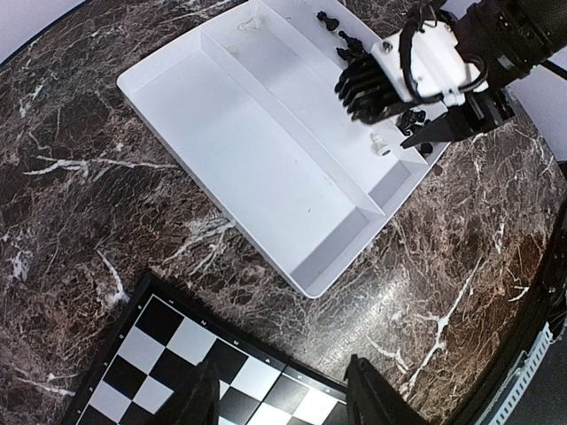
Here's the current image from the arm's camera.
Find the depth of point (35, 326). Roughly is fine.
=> about 22 cm
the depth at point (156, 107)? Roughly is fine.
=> about 27 cm
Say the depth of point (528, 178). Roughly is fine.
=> about 36 cm
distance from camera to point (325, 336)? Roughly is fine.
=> about 27 cm
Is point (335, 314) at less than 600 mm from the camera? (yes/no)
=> yes
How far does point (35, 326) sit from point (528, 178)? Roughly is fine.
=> about 67 cm
